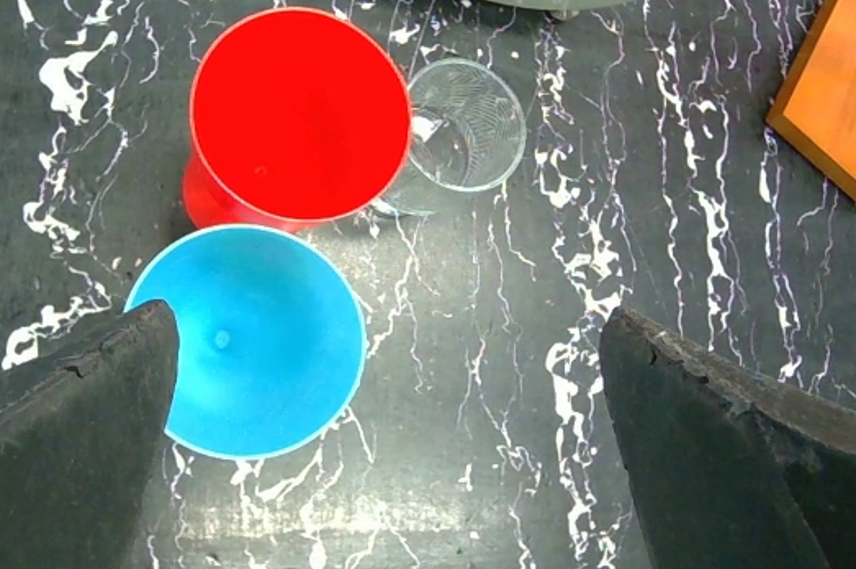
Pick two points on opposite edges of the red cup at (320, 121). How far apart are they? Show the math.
Actual span: about 8.4 cm
Edge pixels: (191, 114), (410, 126)
Apparent span = sqrt((410 - 191)^2 + (126 - 114)^2) = 219 px
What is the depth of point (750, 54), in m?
0.559
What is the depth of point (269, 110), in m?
0.311
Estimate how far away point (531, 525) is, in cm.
44.7
